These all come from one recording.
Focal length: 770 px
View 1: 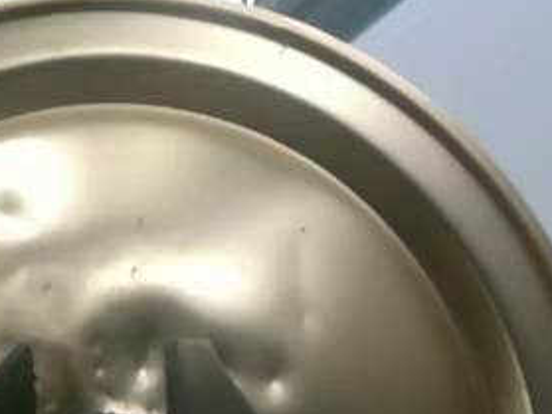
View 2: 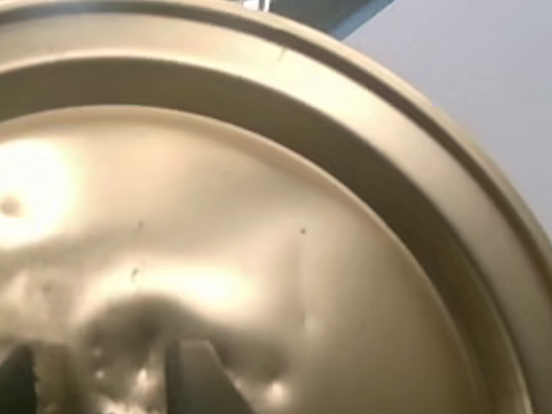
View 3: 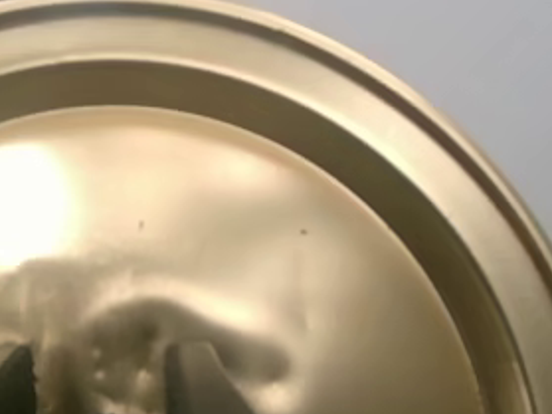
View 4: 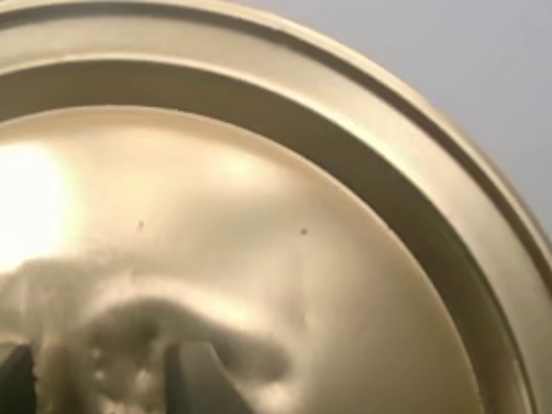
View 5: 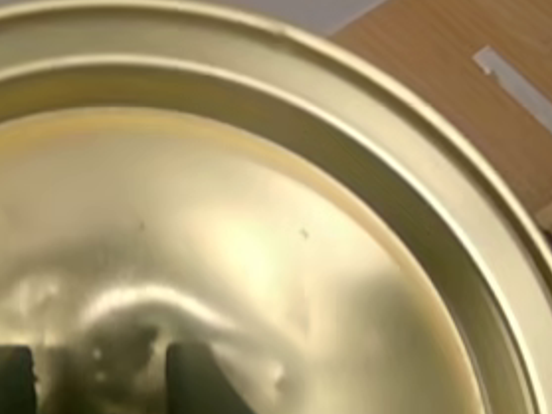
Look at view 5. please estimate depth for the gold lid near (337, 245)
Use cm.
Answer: 15.0
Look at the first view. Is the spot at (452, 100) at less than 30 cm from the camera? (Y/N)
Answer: N
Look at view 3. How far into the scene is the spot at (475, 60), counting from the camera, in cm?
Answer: 48.2
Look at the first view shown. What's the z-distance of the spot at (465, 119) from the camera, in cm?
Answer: 50.5
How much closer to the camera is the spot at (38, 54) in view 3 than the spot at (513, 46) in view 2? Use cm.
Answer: 37.3
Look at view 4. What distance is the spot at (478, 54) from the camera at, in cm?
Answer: 47.9
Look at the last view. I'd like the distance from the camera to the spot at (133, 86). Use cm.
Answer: 14.6
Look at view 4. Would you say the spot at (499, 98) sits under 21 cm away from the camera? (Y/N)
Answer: N
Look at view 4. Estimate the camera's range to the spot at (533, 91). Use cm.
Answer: 48.5
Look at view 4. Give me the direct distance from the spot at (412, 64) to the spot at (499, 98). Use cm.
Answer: 5.7
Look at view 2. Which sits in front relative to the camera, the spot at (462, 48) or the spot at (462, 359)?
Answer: spot at (462, 359)
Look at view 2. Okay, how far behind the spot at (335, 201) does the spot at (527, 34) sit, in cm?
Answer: 36.5
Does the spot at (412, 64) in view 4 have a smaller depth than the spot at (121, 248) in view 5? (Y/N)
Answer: N
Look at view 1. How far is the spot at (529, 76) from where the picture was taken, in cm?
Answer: 51.2
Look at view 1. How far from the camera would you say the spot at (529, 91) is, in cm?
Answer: 51.1
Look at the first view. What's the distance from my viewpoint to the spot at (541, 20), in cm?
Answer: 51.6
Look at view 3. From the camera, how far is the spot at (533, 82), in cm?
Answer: 48.7
